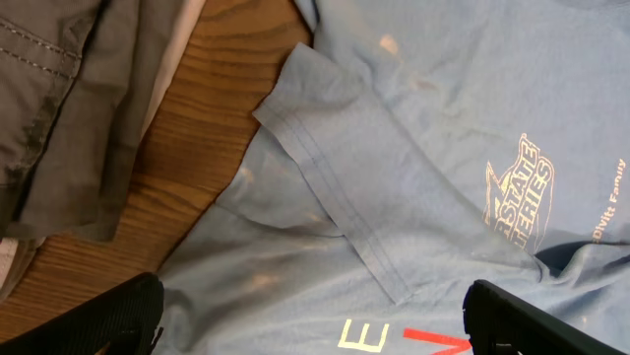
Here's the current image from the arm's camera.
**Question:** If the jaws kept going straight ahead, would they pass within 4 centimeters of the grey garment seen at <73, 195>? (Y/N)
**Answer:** N

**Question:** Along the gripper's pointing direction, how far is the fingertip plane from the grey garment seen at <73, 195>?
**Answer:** 4.3 centimeters

